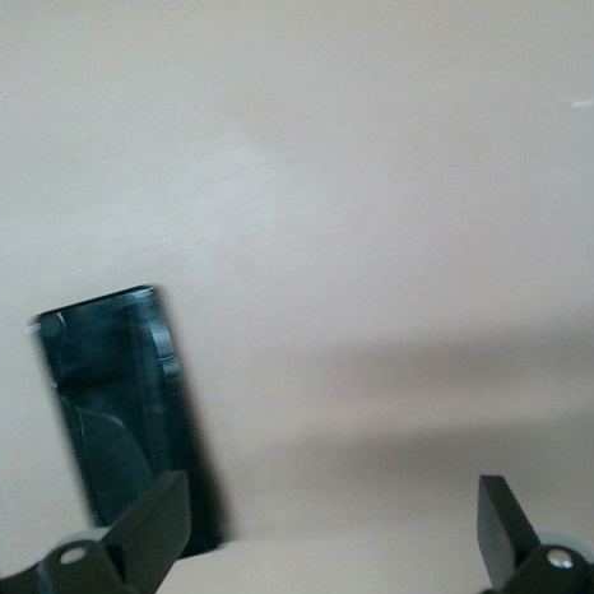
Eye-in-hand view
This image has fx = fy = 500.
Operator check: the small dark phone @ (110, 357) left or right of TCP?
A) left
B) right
A
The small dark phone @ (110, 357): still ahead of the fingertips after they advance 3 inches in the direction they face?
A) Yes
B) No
A
